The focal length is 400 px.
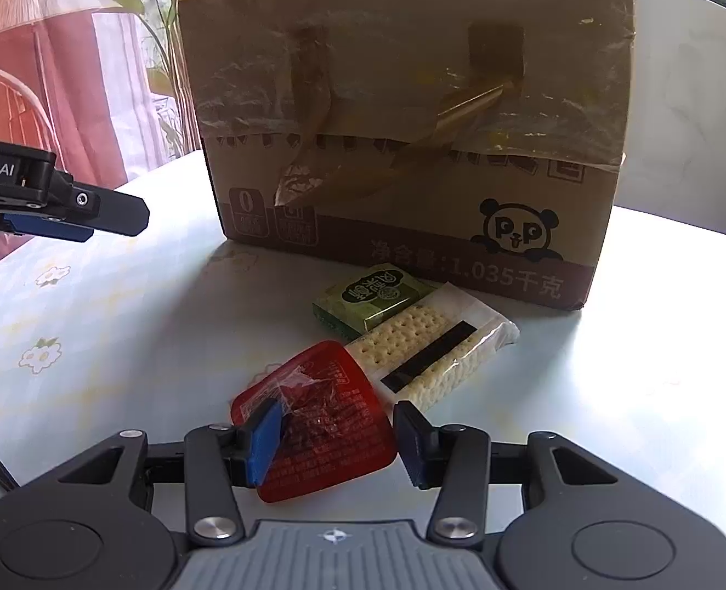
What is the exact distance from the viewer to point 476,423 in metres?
0.179

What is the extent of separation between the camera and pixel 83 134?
1.611 ft

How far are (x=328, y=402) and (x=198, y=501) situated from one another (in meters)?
0.077

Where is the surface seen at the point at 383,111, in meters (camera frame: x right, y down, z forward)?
(0.013, -0.103, 0.214)

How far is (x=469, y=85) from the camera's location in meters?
0.188

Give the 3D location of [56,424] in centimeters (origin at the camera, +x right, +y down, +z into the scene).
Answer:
(-17.7, 7.4, 18.1)

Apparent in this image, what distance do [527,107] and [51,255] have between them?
0.475 metres

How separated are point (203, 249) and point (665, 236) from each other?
44.0 centimetres

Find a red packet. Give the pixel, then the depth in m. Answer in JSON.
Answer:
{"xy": [333, 425], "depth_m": 0.130}

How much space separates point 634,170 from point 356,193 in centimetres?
147.9

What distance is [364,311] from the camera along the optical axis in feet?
0.739

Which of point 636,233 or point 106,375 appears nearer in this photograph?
point 106,375

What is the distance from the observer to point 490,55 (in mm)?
174

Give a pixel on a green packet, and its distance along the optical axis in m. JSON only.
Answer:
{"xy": [371, 299], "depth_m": 0.235}

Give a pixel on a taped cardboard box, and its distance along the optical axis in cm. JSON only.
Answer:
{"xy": [409, 113], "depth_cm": 20.9}

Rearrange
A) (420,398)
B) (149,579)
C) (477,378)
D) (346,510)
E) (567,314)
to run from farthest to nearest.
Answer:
1. (567,314)
2. (477,378)
3. (420,398)
4. (346,510)
5. (149,579)

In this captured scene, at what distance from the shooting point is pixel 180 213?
413 millimetres

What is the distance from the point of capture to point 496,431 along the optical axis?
17.4 cm

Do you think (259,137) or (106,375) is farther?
(259,137)

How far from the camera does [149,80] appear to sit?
57.1cm
